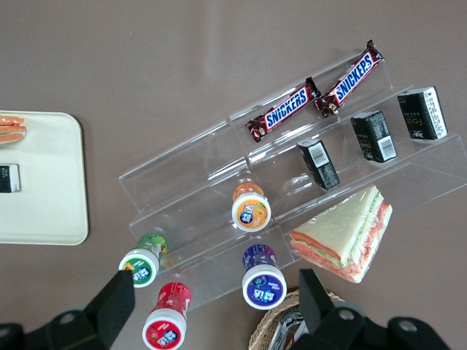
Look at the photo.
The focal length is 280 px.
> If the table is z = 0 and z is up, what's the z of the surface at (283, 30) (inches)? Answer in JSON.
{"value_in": 0.0}
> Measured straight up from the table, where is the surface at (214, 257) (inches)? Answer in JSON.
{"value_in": 5.8}
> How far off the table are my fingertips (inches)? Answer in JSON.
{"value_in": 15.8}
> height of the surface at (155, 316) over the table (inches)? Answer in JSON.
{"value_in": 8.9}
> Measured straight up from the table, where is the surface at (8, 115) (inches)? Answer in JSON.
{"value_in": 0.8}
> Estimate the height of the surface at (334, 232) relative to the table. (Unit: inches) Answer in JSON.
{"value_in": 8.5}
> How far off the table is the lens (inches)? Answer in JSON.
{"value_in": 21.4}
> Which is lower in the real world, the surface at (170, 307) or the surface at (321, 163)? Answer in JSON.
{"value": "surface at (321, 163)"}
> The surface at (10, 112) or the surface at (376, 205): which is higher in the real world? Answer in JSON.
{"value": "surface at (376, 205)"}
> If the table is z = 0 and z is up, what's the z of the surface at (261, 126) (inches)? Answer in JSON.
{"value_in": 1.7}
